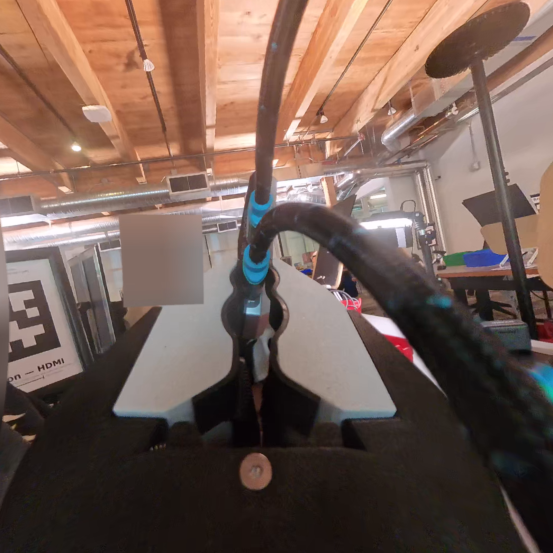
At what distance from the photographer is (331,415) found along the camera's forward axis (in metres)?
0.07

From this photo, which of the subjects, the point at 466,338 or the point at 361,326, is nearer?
the point at 466,338

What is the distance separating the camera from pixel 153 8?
237.2 cm

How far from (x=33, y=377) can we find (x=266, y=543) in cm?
68.3

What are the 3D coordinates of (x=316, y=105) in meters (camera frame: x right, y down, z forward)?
(0.597, -2.701, 4.519)

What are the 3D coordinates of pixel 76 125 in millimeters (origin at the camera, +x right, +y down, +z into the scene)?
(-2691, -2018, 3558)

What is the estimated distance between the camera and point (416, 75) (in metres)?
3.88

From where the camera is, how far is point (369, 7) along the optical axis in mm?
2967

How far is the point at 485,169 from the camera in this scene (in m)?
4.90

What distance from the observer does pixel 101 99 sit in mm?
2930

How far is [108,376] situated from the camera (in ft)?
0.22

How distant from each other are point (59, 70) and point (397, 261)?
159.48 inches

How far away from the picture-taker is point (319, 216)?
0.06 metres

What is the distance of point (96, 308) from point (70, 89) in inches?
140.57

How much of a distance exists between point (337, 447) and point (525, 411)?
32 mm

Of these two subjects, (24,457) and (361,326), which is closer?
(24,457)

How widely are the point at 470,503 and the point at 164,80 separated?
413.1cm

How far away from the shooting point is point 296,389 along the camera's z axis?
0.07 m

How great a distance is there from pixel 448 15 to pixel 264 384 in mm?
4281

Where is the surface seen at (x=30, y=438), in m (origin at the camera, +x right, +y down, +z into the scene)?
(-0.262, 0.173, 0.273)
